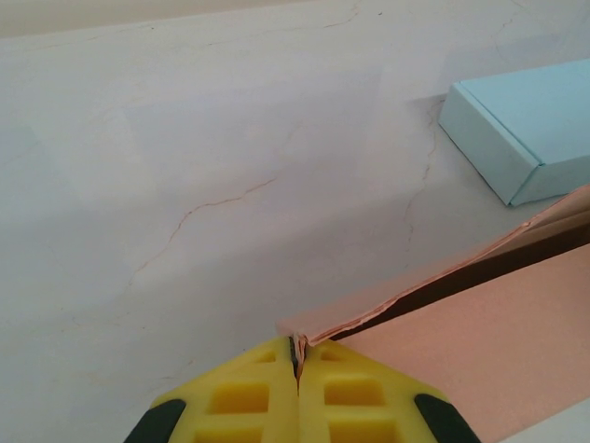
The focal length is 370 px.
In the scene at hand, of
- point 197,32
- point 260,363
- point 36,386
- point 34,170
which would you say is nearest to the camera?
point 260,363

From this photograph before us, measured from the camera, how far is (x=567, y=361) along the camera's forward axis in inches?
4.37

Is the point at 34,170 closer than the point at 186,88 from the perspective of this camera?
Yes

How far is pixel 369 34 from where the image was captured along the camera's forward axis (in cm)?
41.6

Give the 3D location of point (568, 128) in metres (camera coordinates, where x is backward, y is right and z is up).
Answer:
(-0.262, 0.197, 0.067)

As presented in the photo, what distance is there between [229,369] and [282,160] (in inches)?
9.25

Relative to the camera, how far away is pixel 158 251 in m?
0.24

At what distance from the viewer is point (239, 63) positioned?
37.4 cm

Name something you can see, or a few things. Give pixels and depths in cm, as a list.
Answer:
- broad top panel (480,353): 10.7 cm

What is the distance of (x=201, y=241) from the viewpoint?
0.25 meters

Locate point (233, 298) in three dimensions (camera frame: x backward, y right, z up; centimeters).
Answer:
(-22.5, -3.8, -4.7)

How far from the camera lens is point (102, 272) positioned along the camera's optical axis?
23.2 cm

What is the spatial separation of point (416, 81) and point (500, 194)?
0.15 meters

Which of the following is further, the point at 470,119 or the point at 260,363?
the point at 470,119

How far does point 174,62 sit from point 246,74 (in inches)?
3.03

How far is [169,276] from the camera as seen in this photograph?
23.2 centimetres

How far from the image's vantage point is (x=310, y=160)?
0.30 metres

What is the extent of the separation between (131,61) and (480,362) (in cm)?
40.3
